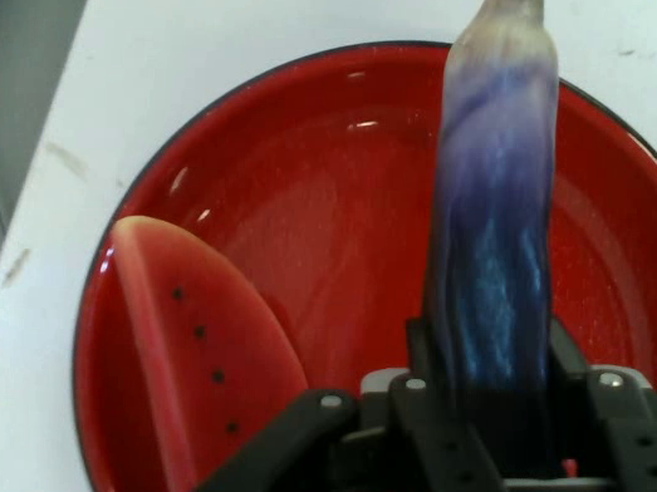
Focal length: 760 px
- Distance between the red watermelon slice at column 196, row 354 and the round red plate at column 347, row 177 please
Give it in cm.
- ~11 centimetres.
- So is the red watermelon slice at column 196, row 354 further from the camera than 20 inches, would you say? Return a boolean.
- False
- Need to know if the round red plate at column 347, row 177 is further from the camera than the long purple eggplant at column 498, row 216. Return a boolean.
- True
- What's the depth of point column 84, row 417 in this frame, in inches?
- ~12 inches.
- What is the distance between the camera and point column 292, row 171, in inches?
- ~13 inches.
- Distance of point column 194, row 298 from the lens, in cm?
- ~27 centimetres.
